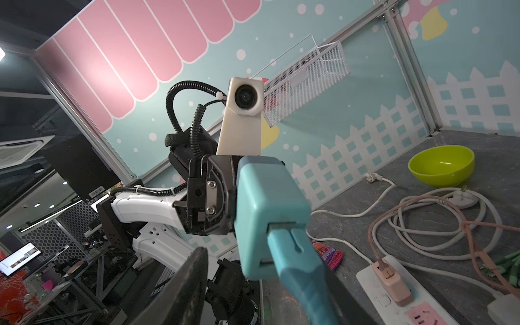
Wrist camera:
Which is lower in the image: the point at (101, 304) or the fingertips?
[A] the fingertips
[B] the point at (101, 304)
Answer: B
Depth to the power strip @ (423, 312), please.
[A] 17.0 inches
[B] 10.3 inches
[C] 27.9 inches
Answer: B
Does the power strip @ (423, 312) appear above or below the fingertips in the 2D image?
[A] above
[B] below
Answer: B
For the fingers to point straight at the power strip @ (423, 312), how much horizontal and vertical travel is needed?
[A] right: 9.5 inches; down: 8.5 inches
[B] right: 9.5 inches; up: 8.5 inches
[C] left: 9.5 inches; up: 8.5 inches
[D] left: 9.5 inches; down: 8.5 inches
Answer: A
